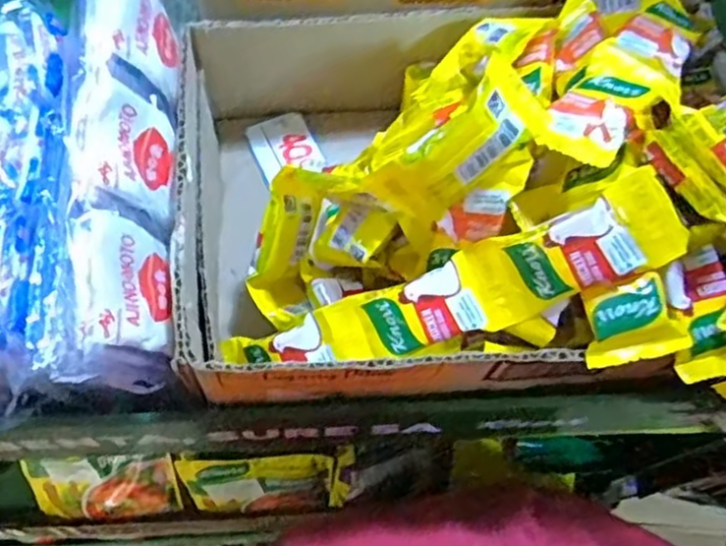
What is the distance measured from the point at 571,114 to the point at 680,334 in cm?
9.7

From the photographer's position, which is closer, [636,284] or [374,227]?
[636,284]

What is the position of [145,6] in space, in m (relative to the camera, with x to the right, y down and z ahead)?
(-0.098, -0.120, 0.302)

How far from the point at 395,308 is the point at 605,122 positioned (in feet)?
0.367

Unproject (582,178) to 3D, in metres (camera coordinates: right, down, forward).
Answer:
(0.090, -0.039, 0.281)

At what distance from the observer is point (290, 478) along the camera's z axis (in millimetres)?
490

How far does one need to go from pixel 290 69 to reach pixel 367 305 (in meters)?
0.155

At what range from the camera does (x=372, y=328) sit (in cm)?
28.7

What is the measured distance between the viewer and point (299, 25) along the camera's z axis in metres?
0.341

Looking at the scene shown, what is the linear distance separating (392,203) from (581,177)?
79 mm

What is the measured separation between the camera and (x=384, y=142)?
300mm

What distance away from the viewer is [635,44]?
301mm

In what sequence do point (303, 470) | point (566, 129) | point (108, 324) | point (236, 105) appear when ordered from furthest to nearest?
1. point (303, 470)
2. point (236, 105)
3. point (566, 129)
4. point (108, 324)

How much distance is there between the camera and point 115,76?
28.1 cm

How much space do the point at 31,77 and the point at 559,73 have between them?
9.79 inches

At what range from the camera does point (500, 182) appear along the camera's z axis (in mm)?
269

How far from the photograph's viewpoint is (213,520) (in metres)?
0.537

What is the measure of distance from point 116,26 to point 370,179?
0.130 m

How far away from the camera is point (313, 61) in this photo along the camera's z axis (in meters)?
0.366

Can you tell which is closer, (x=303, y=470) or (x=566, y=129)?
(x=566, y=129)

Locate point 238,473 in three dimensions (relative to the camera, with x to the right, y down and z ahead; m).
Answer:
(-0.091, 0.146, 0.483)

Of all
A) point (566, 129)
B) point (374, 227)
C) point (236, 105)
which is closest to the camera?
point (566, 129)

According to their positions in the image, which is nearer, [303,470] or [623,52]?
[623,52]
